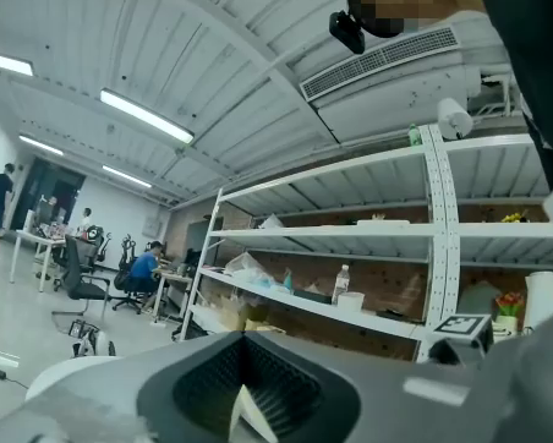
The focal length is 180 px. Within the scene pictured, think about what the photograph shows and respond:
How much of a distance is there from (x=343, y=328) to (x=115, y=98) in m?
2.977

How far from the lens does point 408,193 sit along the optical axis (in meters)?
1.222

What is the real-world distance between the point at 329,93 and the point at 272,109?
2.448 ft

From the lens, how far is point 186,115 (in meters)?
2.033

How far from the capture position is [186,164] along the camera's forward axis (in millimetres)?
3195

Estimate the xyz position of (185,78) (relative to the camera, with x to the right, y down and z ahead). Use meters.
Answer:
(-0.866, -1.522, 1.537)

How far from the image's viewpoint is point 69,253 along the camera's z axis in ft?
3.578

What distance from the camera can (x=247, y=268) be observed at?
1441mm

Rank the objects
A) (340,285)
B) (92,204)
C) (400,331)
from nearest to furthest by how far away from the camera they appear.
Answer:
(400,331) → (340,285) → (92,204)

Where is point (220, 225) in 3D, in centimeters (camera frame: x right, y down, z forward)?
(-64.1, 4.6, 208.3)

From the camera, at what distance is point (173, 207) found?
4.434 m

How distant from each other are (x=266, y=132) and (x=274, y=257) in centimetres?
156.2

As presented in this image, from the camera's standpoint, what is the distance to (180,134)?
6.018 feet

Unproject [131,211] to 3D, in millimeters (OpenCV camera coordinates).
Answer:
(-3799, -349, 3984)

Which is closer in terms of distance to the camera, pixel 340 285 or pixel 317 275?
pixel 340 285

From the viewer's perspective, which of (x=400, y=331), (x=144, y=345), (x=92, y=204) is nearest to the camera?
(x=400, y=331)

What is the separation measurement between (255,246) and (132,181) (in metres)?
3.700

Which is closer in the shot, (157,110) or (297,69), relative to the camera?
(297,69)

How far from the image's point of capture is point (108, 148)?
2726mm

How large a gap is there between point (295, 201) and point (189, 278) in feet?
6.907

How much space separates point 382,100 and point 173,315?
3702mm

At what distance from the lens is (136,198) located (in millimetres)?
4109

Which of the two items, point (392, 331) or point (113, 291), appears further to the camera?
point (113, 291)
